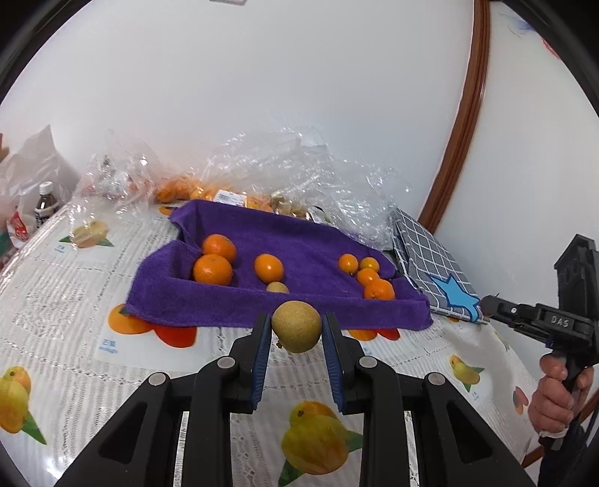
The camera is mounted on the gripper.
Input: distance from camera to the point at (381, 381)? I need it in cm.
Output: 6.6 cm.
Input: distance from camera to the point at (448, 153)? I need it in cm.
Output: 60.6 cm.
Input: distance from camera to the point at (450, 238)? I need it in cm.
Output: 64.9 cm.
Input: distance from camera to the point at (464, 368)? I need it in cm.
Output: 24.1 cm.
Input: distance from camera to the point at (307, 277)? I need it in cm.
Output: 31.3 cm.
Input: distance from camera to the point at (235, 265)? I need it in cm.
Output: 27.9 cm.
